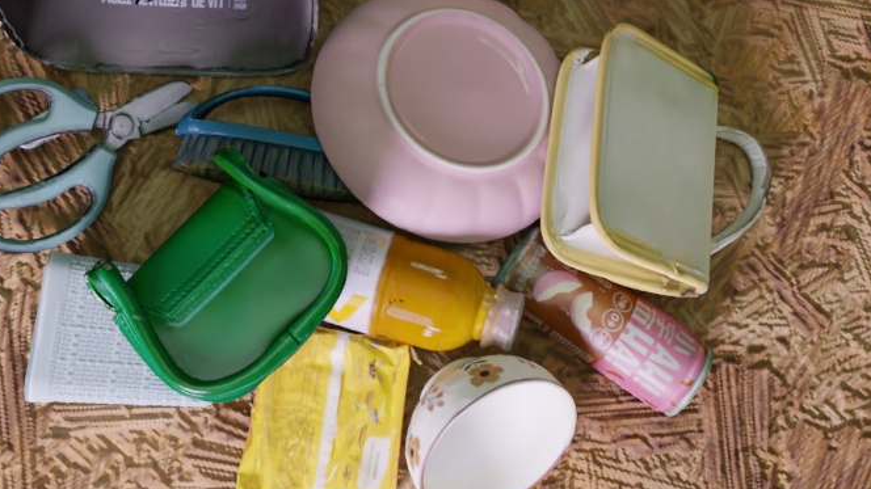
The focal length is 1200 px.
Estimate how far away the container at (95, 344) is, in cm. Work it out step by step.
Edge pixels: (26, 401), (206, 403)
Actual size across the line of sight ≈ 11.3 cm
Size in the image = √((206 − 26)² + (403 − 401)²) = 180 px
Depth = focal length × actual size ÷ size in the image = 1200 × 11.3 ÷ 180 = 75.3 cm
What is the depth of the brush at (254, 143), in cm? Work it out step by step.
Edge pixels: (173, 163), (353, 197)
Actual size across the line of sight ≈ 12.3 cm
Size in the image = √((353 − 173)² + (197 − 163)²) = 183 px
Depth = focal length × actual size ÷ size in the image = 1200 × 12.3 ÷ 183 = 80.7 cm
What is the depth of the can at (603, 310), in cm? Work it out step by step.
Edge pixels: (507, 258), (700, 387)
Actual size across the line of sight ≈ 15.6 cm
Size in the image = √((700 − 507)² + (387 − 258)²) = 232 px
Depth = focal length × actual size ÷ size in the image = 1200 × 15.6 ÷ 232 = 80.7 cm
